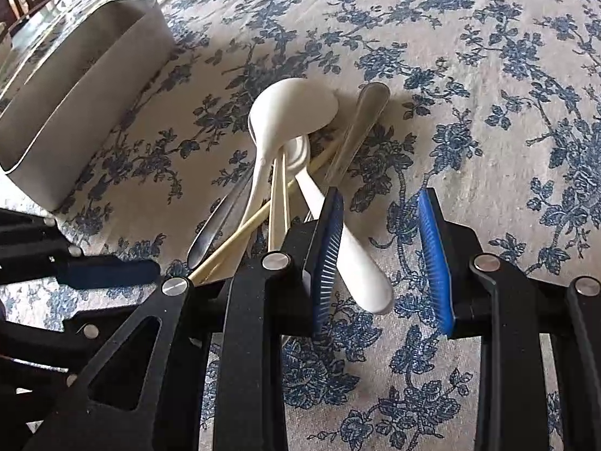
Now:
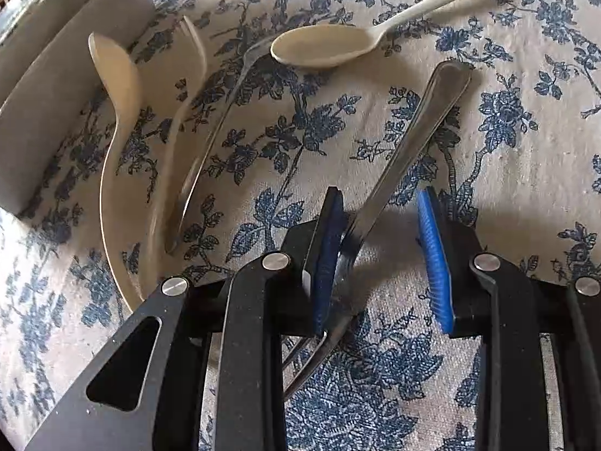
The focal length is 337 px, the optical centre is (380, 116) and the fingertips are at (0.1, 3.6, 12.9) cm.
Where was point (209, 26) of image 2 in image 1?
[221, 63]
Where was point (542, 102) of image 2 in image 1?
[490, 133]
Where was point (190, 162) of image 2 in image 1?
[203, 174]
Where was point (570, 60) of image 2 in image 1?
[524, 94]
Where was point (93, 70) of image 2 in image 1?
[123, 96]
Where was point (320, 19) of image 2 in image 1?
[312, 61]
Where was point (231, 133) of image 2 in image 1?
[236, 153]
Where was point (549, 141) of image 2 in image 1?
[491, 165]
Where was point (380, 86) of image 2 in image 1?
[354, 119]
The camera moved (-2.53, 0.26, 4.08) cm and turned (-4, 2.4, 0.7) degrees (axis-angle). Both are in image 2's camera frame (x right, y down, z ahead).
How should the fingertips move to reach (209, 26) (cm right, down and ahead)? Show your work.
Match in image 1: (221, 63)
Lens distortion: too large to triangulate
Estimated depth ≈ 20.5 cm
Right of the camera ≈ -11.8 cm
Down from the camera ≈ -6.2 cm
Offset = (right, down, depth) − fingertips = (-11.8, -6.2, 20.5) − (0.1, 3.6, 12.9) = (-11.9, -9.8, 7.6) cm
Between the fingers? no
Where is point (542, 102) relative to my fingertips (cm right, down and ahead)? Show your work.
Match in image 1: (490, 133)
Lens distortion: too large to triangulate
Estimated depth ≈ 16.1 cm
Right of the camera ≈ 8.5 cm
Down from the camera ≈ -0.7 cm
Offset = (right, down, depth) − fingertips = (8.5, -0.7, 16.1) − (0.1, 3.6, 12.9) = (8.4, -4.3, 3.2) cm
Between the fingers? no
